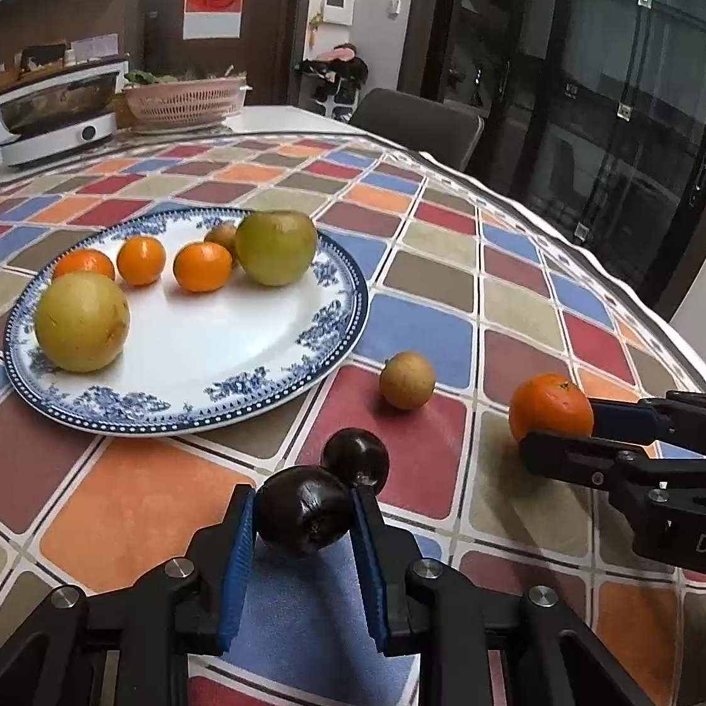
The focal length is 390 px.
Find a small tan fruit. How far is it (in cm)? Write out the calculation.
Position in the image: (406, 380)
Edge pixels: (394, 408), (420, 354)
Size in the image = √((420 - 394)² + (408 - 354)²) = 60 px
Actual size ≈ 2.7 cm
Depth = focal length × actual size / size in the image = 390 × 2.7 / 60 = 17.6 cm
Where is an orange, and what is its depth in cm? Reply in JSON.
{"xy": [550, 406], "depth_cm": 13.4}
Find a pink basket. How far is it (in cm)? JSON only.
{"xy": [185, 99], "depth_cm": 50.1}
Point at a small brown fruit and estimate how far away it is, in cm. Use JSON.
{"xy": [222, 235], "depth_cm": 22.8}
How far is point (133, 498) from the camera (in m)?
0.136
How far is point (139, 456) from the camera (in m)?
0.149
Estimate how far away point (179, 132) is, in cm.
57.3
